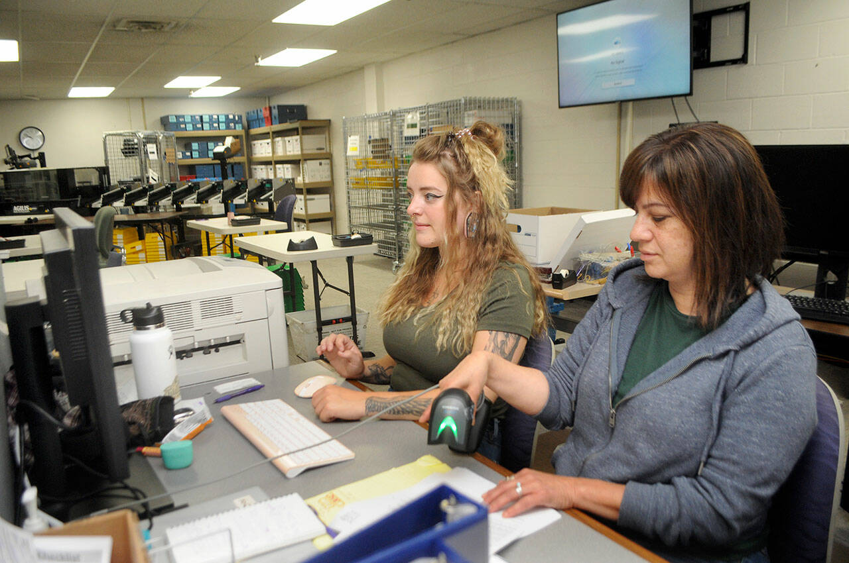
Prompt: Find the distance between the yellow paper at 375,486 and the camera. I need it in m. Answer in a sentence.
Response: The camera sees the yellow paper at 375,486 at a depth of 1.27 m.

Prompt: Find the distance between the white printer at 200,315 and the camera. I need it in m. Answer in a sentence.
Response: The z-distance from the camera to the white printer at 200,315 is 1.76 m.

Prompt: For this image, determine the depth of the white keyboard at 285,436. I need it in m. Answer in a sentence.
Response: The white keyboard at 285,436 lies at roughly 1.44 m from the camera.

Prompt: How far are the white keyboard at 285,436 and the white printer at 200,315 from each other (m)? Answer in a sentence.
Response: The distance of the white keyboard at 285,436 from the white printer at 200,315 is about 0.45 m.

